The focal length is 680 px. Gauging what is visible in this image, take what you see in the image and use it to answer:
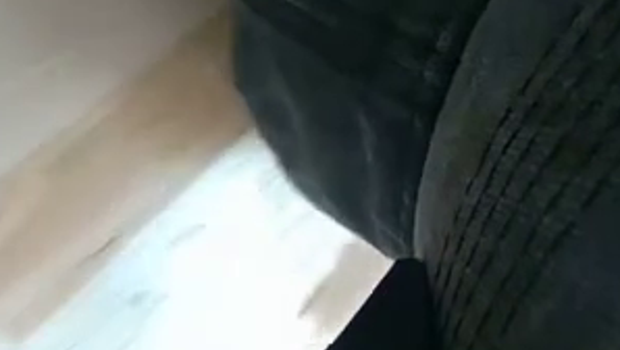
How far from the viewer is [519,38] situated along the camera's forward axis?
3.17 inches

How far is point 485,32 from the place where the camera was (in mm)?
89

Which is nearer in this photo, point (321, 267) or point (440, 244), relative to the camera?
point (440, 244)

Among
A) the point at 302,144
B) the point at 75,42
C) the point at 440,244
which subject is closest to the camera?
the point at 440,244

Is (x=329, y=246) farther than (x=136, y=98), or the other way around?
(x=329, y=246)

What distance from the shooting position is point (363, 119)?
12.0 centimetres

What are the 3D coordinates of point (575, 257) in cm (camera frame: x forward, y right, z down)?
(6.9, 2.8, 0.9)

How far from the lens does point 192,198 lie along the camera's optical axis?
0.220m

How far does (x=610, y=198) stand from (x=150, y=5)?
146mm

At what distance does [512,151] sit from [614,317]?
2.3 cm

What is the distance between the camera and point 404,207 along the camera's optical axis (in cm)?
11.8

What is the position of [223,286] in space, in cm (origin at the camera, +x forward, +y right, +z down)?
(24.7, -3.0, 4.0)

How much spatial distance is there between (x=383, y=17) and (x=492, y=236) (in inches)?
1.85

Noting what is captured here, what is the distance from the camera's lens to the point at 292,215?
10.51 inches

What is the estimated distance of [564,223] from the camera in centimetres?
7.1

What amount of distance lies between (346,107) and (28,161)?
0.292 feet

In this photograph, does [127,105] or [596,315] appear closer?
[596,315]

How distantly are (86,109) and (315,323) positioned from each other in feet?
0.539

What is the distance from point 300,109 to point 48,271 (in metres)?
0.093

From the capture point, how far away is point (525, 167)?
7.7 cm

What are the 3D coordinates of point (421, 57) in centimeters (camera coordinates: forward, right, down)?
(10.6, 1.8, -1.9)

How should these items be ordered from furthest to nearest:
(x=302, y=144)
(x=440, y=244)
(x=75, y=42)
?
(x=75, y=42)
(x=302, y=144)
(x=440, y=244)

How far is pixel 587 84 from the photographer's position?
7.1 cm
